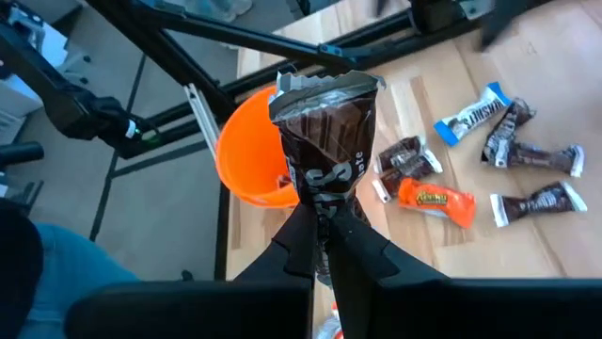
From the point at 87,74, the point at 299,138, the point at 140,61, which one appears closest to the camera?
the point at 299,138

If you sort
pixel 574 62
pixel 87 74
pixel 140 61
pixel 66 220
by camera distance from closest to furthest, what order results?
pixel 574 62
pixel 66 220
pixel 140 61
pixel 87 74

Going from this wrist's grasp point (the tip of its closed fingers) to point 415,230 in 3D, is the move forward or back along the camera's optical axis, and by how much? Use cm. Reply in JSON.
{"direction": "forward", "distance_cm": 23.6}

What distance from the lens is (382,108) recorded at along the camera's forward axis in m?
0.433

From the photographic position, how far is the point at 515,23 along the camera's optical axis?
1.310ft

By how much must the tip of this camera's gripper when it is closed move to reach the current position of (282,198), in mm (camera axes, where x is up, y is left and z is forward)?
(-13, 28, 210)

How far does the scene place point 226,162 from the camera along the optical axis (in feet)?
1.215

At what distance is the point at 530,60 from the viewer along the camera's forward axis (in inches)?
14.53

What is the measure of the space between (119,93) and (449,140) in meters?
2.952

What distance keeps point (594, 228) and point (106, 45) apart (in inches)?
160.36

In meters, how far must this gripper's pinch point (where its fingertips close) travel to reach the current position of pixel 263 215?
0.345

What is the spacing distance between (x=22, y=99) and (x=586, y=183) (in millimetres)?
4421

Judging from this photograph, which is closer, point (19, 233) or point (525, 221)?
point (525, 221)

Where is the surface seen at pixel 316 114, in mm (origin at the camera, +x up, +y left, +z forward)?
(14, -5, 83)

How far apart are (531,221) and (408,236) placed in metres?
0.119

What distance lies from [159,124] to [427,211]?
54.5cm

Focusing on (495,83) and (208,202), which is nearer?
(495,83)

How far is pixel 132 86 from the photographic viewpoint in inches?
102.90

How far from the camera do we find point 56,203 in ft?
7.880

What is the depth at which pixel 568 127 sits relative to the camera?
0.321 m

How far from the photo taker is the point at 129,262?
5.693 feet

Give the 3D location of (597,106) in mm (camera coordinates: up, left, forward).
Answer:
(63, -313, 318)

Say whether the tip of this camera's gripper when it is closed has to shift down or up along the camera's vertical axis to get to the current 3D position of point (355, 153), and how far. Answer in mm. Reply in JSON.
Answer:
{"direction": "up", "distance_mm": 23}

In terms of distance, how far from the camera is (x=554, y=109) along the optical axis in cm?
33.5

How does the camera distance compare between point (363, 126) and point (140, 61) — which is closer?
point (363, 126)

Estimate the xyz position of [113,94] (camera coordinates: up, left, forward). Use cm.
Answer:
(64.8, 165.4, 270.7)

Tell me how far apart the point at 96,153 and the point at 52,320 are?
2306mm
